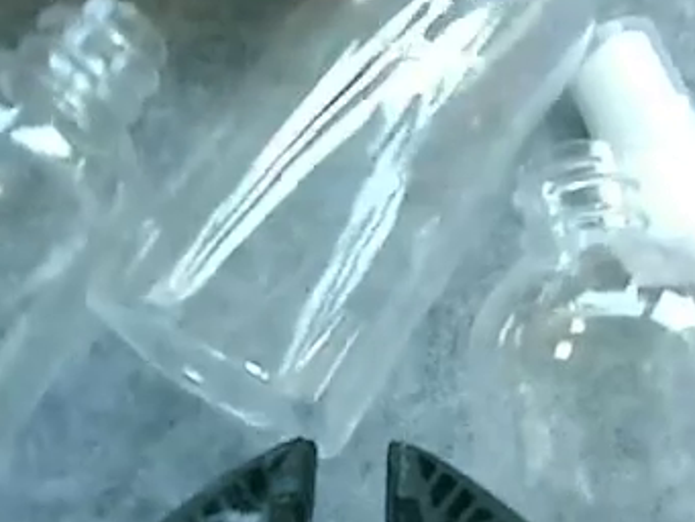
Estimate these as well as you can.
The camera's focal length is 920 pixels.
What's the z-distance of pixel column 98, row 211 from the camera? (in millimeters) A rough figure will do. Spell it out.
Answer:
one hundred fifty-eight millimetres
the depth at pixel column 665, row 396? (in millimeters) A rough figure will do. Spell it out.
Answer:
one hundred fifty-four millimetres
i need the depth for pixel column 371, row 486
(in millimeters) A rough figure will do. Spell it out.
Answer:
one hundred forty-seven millimetres
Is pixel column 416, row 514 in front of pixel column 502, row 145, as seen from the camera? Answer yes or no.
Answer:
yes
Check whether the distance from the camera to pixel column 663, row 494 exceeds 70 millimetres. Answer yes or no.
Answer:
yes
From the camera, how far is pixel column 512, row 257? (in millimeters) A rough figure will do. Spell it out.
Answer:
one hundred fifty-nine millimetres
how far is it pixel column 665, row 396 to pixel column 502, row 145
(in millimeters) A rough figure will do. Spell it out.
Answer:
fifty-three millimetres
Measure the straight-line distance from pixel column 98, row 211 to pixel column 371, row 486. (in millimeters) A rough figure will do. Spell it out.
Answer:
sixty-five millimetres
